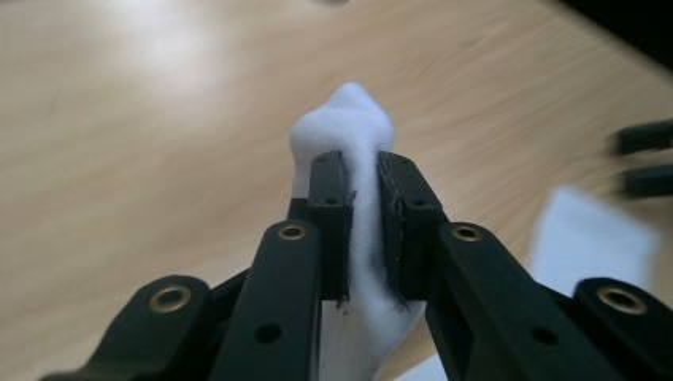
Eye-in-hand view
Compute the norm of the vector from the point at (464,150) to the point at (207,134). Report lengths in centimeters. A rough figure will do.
19 cm

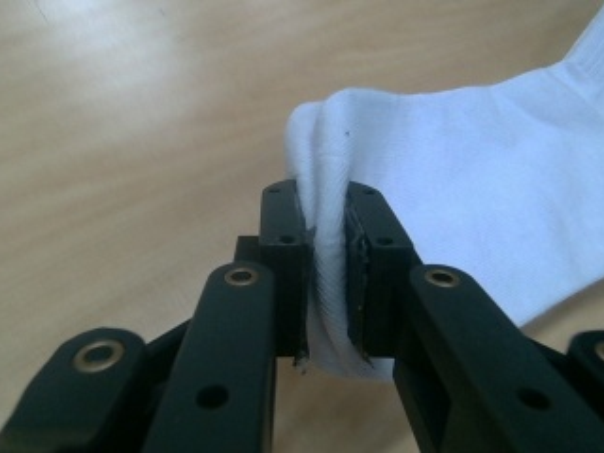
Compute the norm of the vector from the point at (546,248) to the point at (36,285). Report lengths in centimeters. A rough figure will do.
17 cm

